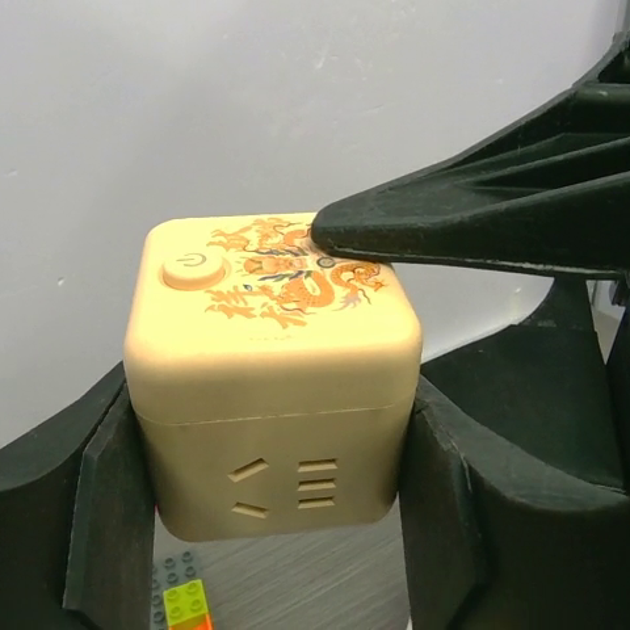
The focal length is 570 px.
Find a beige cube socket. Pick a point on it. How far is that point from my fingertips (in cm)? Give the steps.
Where the fingertips would meet: pixel (288, 386), depth ≈ 14.9 cm
Beige cube socket: pixel (271, 347), depth ≈ 10.0 cm
Ahead = object depth - fingertip depth = 10.0 - 14.9 = -4.9 cm
Right of the fingertips ≈ -0.2 cm
Down from the fingertips ≈ -1.3 cm
Total distance = √(ahead² + right² + down²) = √((-4.9)² + (-0.2)² + (-1.3)²) = 5.1 cm
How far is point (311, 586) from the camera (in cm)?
48.3
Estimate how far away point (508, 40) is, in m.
0.631
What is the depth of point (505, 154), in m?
0.140
